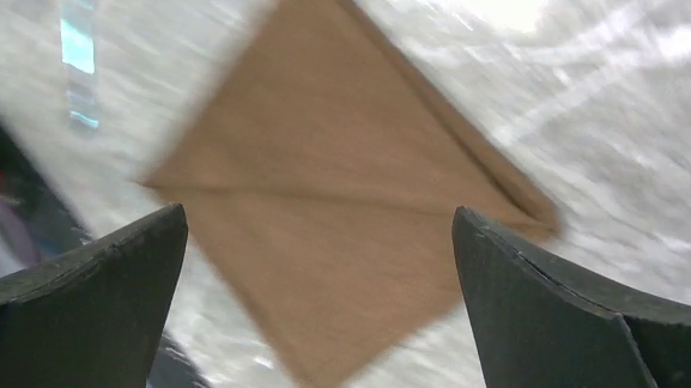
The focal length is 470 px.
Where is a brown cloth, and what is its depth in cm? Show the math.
Position in the image: (322, 174)
Opposite edges: (220, 87), (441, 313)
Apparent size = sqrt((441 - 220)^2 + (313 - 87)^2) = 316 px
Physical size ≈ 24.0 cm
Depth = focal length * physical size / apparent size = 470 * 24.0 / 316 = 35.7 cm
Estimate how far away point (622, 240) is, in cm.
25.8
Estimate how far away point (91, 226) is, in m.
0.490
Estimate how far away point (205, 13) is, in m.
0.381
